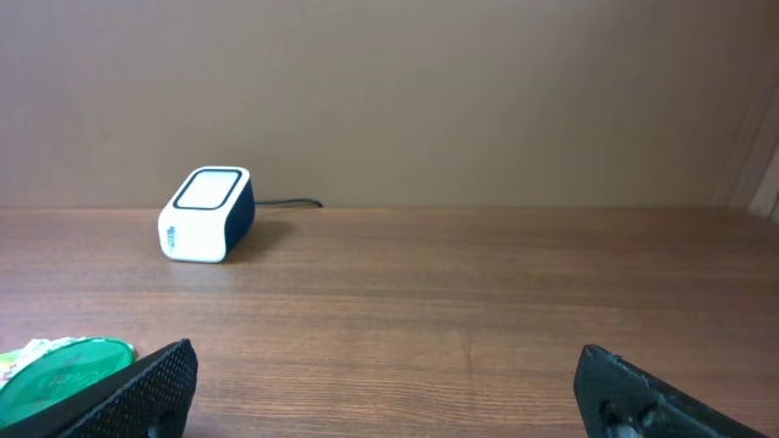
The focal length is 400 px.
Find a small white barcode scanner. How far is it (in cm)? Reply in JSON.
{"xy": [207, 217], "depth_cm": 47.9}
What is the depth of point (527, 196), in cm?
62.6
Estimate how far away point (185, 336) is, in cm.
37.4
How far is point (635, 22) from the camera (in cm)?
51.4
